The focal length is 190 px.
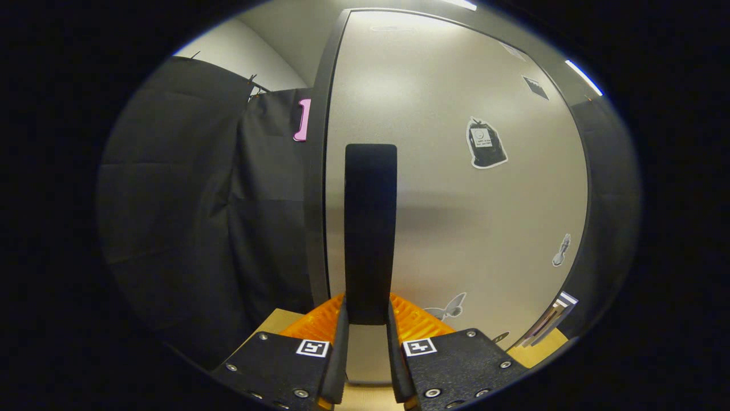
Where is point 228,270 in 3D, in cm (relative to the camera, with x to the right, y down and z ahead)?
(-64.2, 30.2, 63.2)

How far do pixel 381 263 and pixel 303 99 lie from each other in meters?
1.216

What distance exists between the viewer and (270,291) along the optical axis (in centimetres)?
71.1

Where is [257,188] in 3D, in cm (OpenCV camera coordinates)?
(-50.6, -12.5, 72.6)

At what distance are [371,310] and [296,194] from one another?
29.70 inches

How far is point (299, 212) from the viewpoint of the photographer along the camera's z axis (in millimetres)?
754

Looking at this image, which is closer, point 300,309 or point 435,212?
point 435,212

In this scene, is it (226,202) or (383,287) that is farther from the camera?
(226,202)

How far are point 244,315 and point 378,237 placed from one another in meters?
0.995

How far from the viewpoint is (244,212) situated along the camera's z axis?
0.703 meters

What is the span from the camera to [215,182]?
0.617 metres

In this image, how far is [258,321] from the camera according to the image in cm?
67.1

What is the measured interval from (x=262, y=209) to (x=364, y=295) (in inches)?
30.52

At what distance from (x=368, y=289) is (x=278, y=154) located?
909mm

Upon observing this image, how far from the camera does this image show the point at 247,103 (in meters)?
0.750

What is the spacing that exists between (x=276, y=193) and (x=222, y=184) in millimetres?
287

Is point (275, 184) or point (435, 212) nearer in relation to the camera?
point (435, 212)

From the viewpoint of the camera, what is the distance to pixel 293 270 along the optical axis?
733mm

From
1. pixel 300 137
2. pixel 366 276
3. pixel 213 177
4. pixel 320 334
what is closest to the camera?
pixel 320 334

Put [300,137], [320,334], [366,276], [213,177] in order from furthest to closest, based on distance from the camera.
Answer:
[300,137] > [213,177] > [366,276] > [320,334]

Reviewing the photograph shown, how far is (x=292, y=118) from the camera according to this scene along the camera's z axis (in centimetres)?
87.5

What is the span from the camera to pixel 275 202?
28.98 inches

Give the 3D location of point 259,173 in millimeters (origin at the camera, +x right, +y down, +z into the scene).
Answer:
(-514, -211, 740)
